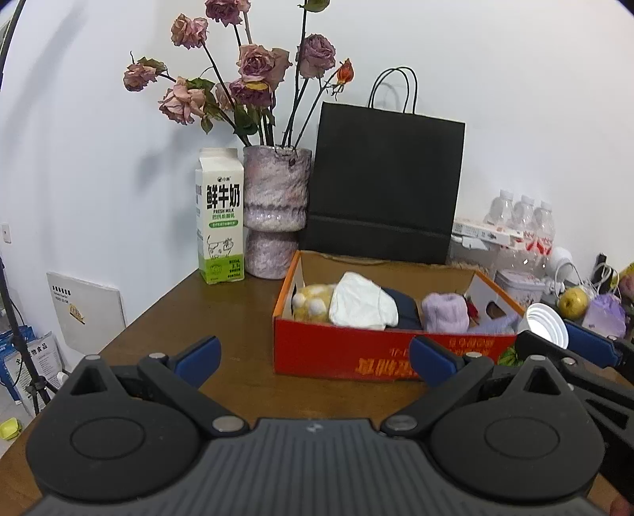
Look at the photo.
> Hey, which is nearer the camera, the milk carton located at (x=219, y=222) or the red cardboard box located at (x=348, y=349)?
the red cardboard box
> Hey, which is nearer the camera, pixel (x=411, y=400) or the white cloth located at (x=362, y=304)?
pixel (x=411, y=400)
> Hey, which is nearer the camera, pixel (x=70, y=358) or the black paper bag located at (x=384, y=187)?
the black paper bag located at (x=384, y=187)
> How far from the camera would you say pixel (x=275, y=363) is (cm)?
30.1 centimeters
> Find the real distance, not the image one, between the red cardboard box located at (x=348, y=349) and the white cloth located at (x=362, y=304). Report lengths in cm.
6.1 centimeters
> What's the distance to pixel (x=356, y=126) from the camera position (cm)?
45.8 centimeters
